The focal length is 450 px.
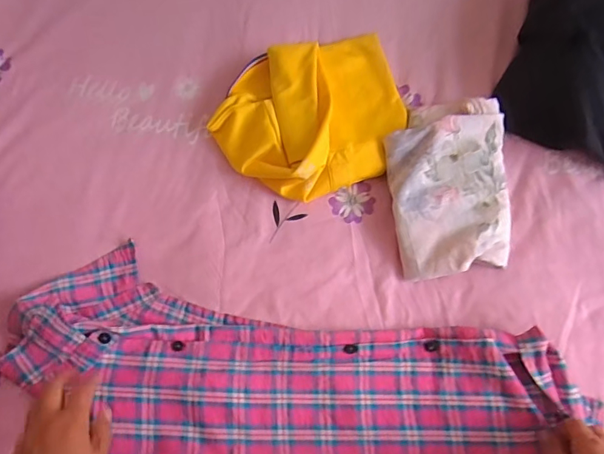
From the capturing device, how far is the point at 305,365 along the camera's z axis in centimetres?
52.8

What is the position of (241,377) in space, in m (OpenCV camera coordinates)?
(-0.070, 0.172, 0.518)

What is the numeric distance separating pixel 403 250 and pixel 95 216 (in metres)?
0.399

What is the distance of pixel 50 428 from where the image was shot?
16.23 inches

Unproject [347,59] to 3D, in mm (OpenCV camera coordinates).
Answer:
(64, -236, 637)

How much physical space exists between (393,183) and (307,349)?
0.237m

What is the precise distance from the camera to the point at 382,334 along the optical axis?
53.4 centimetres

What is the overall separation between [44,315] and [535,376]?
56.1cm

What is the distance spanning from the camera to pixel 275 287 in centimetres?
56.4

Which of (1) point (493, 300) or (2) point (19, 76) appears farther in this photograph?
(2) point (19, 76)

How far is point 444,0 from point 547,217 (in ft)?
1.151

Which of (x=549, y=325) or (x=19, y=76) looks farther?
(x=19, y=76)

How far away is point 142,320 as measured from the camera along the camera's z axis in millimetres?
553

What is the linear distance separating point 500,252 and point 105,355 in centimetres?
49.2

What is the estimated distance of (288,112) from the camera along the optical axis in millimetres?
591

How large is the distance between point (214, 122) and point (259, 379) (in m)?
0.331

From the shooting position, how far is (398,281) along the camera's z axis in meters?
0.577

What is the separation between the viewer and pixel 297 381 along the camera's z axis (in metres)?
0.523

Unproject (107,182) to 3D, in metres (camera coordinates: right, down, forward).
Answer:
(-0.257, -0.059, 0.596)

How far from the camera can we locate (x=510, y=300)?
561 mm
